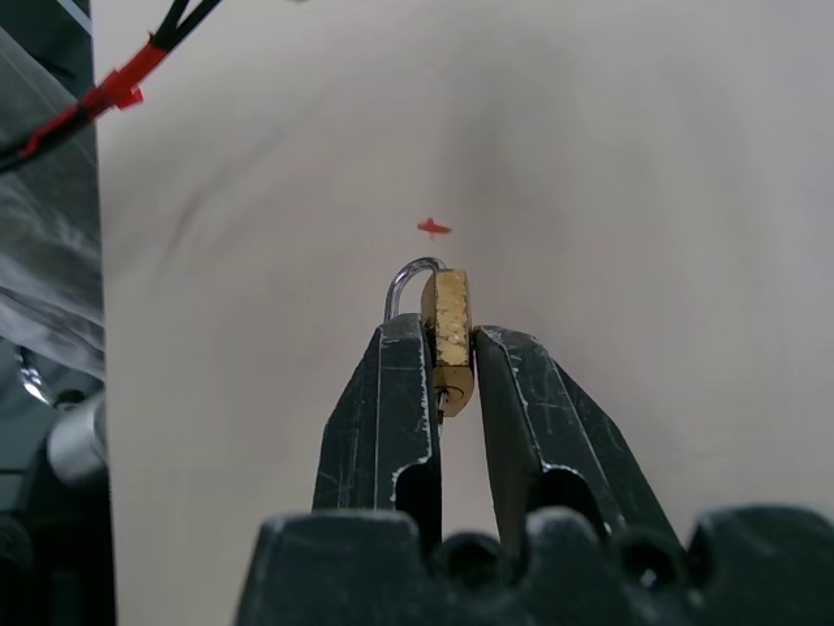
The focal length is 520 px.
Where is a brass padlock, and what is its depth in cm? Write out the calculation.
Location: (445, 305)
Endpoints: (441, 269), (456, 414)
Span in pixels = √((456 − 441)² + (414 − 269)²) = 146 px
True span ≈ 3.1 cm
Distance from the camera = focal length × true span / span in pixels = 520 × 3.1 / 146 = 11.0 cm
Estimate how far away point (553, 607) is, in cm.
5.0
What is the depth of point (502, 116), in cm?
25.1
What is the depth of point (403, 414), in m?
0.068
